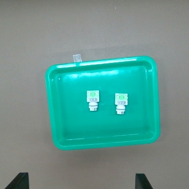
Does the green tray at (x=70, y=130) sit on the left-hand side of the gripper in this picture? Yes
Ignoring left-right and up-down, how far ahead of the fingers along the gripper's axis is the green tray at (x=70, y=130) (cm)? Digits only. 41.7
